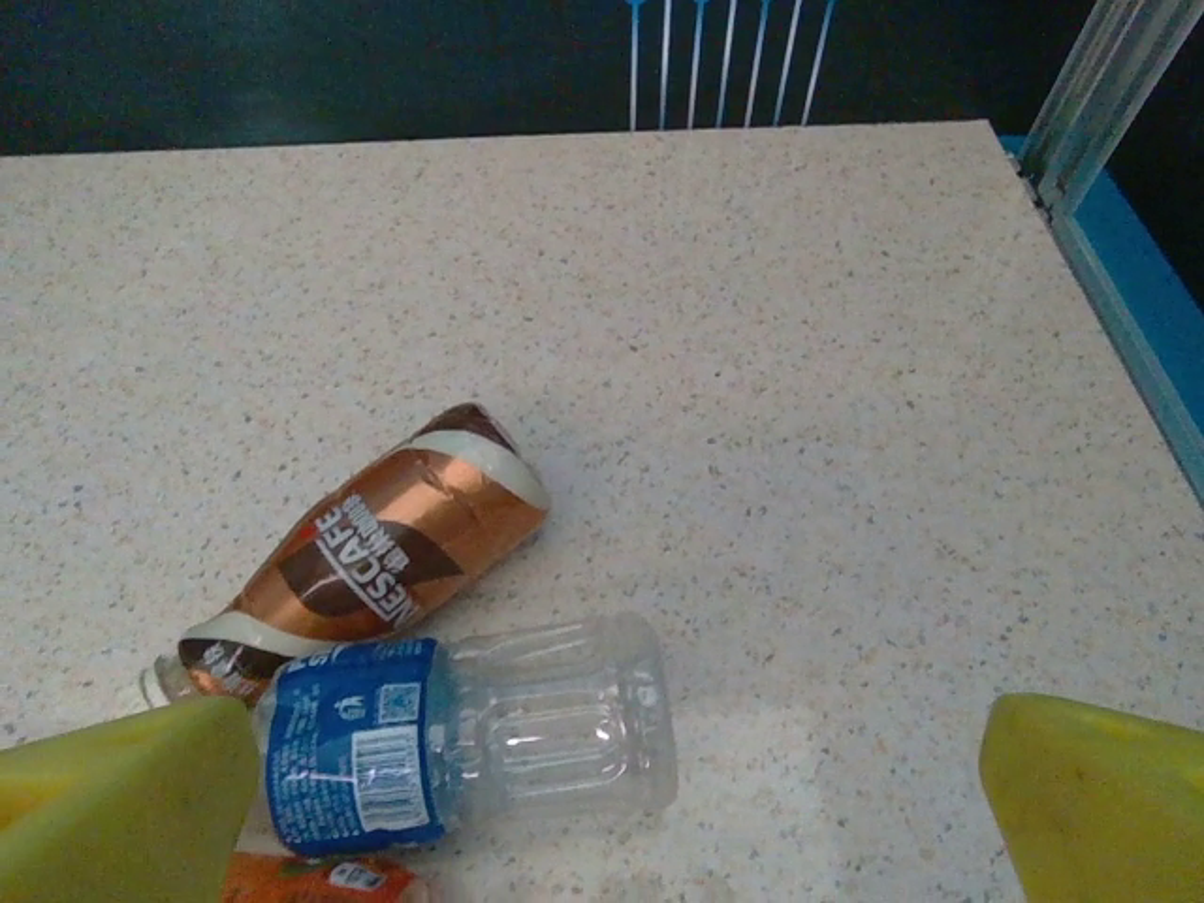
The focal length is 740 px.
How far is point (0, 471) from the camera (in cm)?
33.6
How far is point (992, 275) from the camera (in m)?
0.398
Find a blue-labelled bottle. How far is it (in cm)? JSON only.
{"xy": [471, 734], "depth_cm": 21.5}
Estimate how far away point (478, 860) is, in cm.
24.8
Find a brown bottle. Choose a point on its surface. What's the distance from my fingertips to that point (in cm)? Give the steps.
Where the fingertips would meet: pixel (615, 732), depth ≈ 9.3 cm
Brown bottle: pixel (377, 546), depth ≈ 25.2 cm
Forward = object depth − fingertip depth = 25.2 − 9.3 = 15.9 cm
Right of the fingertips ≈ -7.9 cm
Down from the fingertips ≈ -0.5 cm
Total distance = √(forward² + right² + down²) = √(15.9² + (-7.9)² + (-0.5)²) = 17.8 cm
